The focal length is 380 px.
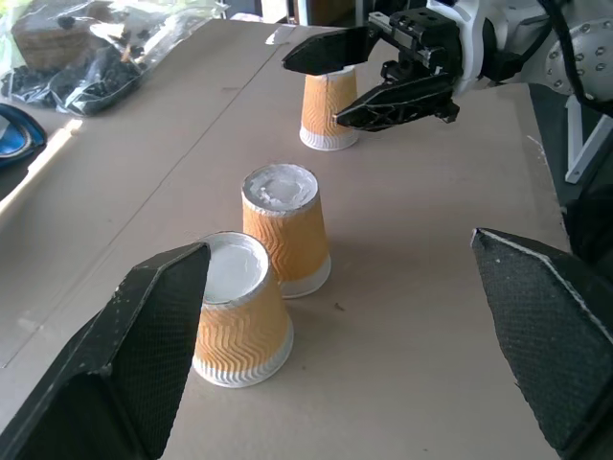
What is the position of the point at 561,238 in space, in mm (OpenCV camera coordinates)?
(227, 7, 336)

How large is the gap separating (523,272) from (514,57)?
9.89 inches

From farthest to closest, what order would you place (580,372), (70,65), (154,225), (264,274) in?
(70,65)
(154,225)
(264,274)
(580,372)

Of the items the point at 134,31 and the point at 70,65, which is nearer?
the point at 70,65

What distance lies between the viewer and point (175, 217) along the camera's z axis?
35.9cm

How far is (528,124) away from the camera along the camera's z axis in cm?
45.9

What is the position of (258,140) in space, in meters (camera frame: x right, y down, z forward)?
(-0.056, -0.105, 0.443)

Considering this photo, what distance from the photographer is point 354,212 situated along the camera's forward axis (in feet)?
1.172

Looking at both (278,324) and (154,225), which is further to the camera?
(154,225)

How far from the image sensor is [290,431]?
22.7 centimetres

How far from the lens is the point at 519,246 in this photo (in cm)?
7.9

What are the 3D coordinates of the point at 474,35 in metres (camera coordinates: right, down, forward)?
(0.111, -0.129, 0.251)

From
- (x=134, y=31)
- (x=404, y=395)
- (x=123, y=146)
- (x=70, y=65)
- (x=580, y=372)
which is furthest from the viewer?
(x=134, y=31)

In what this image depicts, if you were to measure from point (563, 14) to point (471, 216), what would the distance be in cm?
16.6

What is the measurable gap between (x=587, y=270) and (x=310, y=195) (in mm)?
192

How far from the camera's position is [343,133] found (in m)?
0.417

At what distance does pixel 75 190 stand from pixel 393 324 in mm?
339

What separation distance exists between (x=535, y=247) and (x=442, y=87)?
20.3 cm

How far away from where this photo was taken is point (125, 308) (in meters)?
0.065

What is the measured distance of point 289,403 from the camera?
23.9 centimetres

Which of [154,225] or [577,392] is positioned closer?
[577,392]

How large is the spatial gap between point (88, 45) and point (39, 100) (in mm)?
97

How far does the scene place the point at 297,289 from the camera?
0.290 m
